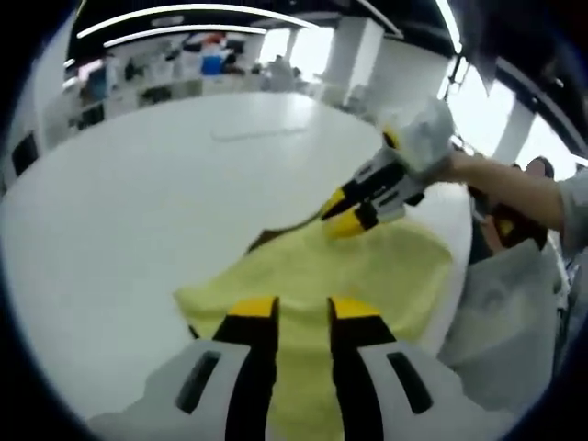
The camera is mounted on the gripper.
Question: please estimate depth for the spot at 264,212
Options: 141 millimetres | 543 millimetres | 276 millimetres | 1065 millimetres
Answer: 276 millimetres

Question: Distance, the spot at 264,173 to the spot at 372,96?
Options: 4629 millimetres | 1459 millimetres | 8244 millimetres | 2599 millimetres
Answer: 4629 millimetres

Question: Is it the spot at 400,318 or the spot at 372,96 that's closer to the camera?
Options: the spot at 400,318 | the spot at 372,96
Answer: the spot at 400,318

